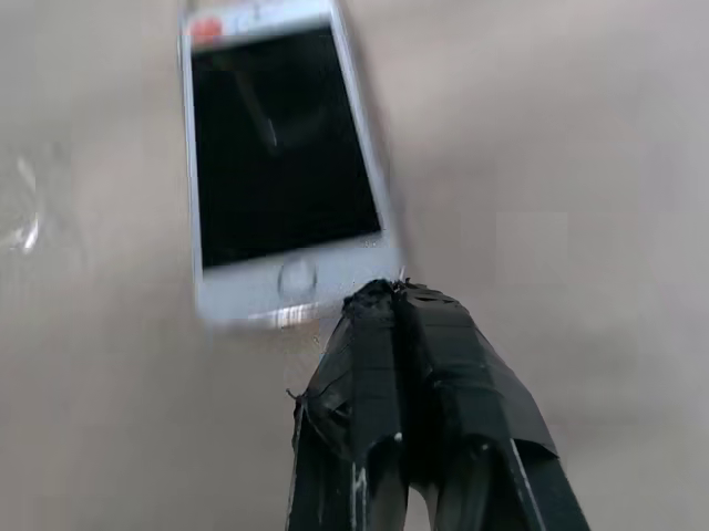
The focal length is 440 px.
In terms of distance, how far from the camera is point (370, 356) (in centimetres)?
6.5

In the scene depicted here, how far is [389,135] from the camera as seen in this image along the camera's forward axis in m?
0.146

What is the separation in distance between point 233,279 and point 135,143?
70 millimetres

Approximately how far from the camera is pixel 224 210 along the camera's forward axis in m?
0.131

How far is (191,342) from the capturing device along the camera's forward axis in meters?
0.131

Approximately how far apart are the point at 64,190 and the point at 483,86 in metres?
0.149

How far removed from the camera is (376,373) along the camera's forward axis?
62mm

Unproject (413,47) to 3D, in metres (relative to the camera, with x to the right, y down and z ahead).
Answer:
(0.023, -0.078, 0.155)

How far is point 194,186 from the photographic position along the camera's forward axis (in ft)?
0.445

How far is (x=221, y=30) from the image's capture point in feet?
0.503

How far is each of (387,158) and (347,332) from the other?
86 mm

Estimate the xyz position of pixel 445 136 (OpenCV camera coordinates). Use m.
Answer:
(0.032, -0.043, 0.144)

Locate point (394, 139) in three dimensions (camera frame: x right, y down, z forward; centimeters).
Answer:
(1.5, -4.2, 14.6)

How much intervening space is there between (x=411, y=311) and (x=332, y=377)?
19 mm

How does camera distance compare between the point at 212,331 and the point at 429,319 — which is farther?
the point at 212,331

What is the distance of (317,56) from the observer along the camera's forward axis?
147mm

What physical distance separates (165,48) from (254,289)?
10.7 centimetres

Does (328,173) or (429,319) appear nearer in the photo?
(429,319)

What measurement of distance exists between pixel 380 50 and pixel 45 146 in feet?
0.412

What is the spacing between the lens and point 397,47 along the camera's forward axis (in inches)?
6.12

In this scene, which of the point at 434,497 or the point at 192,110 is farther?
the point at 192,110
